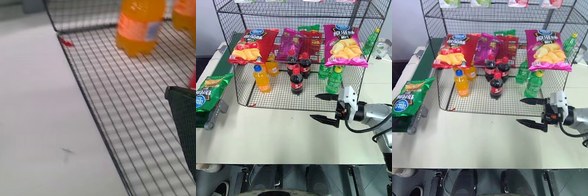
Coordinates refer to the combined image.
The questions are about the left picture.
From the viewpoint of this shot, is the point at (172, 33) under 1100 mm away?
yes
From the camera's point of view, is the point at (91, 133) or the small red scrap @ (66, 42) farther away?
the small red scrap @ (66, 42)
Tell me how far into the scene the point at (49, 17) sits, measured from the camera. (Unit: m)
around 0.474 m
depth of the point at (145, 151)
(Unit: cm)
around 30.3 cm
